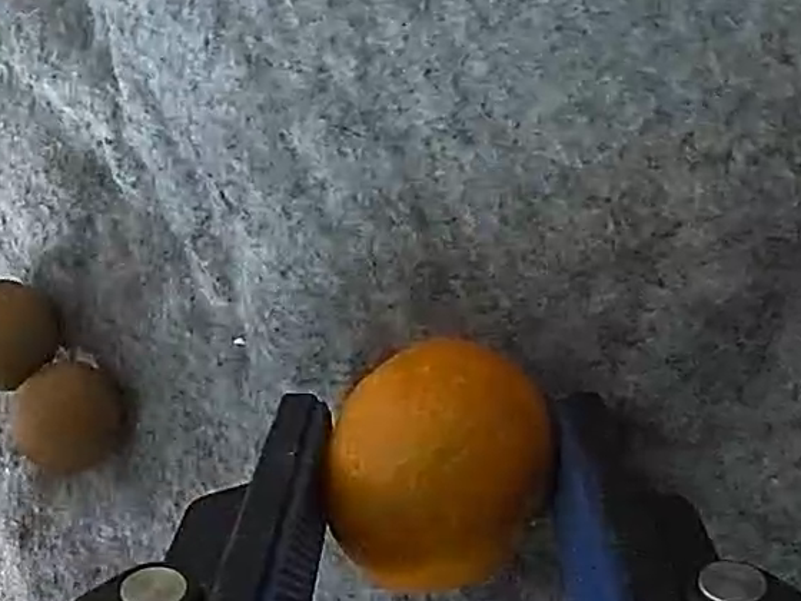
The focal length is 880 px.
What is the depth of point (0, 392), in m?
0.157
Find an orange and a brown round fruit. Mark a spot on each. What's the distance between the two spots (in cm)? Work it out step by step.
Orange: at (438, 465), depth ~ 10.0 cm
Brown round fruit: at (9, 324), depth ~ 15.4 cm
Offset across the image ~ 8.2 cm
Depth offset = 15.4 - 10.0 = 5.4 cm
Total distance = sqrt(offset across the image**2 + depth offset**2) = sqrt(8.2**2 + 5.4**2) = 9.8 cm
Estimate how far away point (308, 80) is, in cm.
13.1
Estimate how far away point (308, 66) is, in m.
0.131
